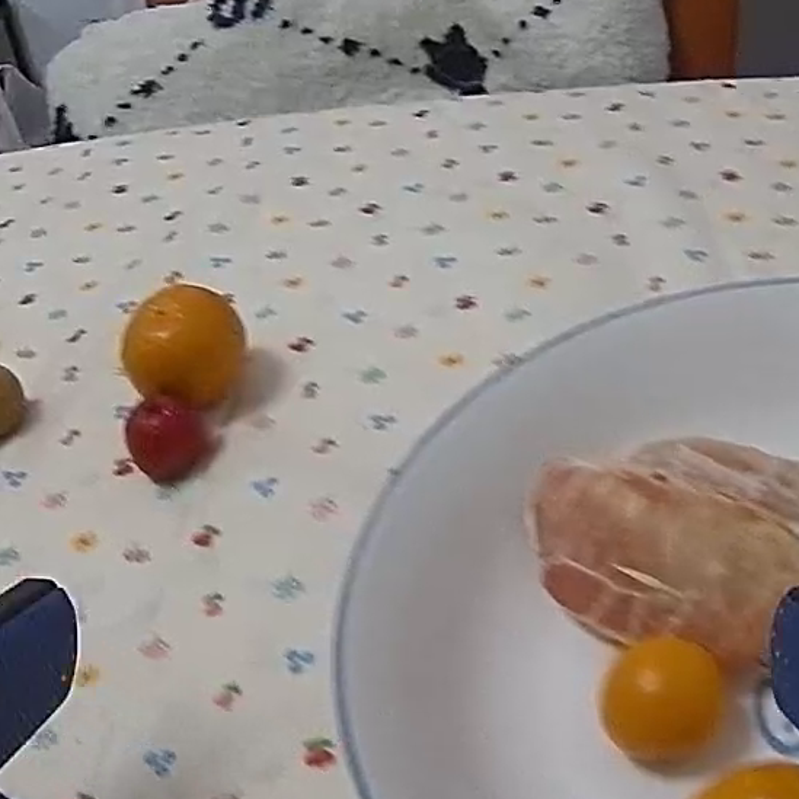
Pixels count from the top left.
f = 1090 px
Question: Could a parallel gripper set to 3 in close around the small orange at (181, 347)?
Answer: yes

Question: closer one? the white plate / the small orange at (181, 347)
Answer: white plate

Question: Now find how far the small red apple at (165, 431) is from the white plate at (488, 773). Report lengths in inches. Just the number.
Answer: 6

